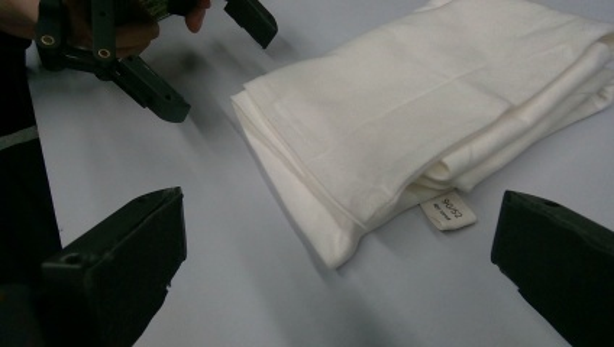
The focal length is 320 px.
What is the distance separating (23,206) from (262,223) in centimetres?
26.2

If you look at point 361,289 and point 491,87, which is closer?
point 361,289

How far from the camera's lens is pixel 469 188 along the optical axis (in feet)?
0.513

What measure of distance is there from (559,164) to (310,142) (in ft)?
0.459

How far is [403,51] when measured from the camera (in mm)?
209

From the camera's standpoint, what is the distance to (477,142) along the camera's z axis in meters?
0.153

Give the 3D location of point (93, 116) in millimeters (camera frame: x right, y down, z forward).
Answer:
(-179, -48, 263)

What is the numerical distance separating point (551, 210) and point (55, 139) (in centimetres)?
32.0

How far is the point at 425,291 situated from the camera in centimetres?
14.9

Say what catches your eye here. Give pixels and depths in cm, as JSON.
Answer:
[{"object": "cloth", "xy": [406, 122], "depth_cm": 17.2}, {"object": "small label", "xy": [448, 213], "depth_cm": 16.5}]

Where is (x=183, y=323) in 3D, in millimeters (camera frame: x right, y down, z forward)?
(-63, 76, 159)

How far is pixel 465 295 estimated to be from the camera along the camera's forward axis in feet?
0.477

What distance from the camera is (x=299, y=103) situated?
0.668ft

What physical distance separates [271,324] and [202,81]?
20.1 cm

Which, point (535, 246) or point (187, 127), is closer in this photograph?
point (535, 246)

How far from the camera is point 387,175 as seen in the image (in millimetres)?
151

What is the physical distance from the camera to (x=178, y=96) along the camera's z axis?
16.9cm

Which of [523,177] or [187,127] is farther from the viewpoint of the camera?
[187,127]
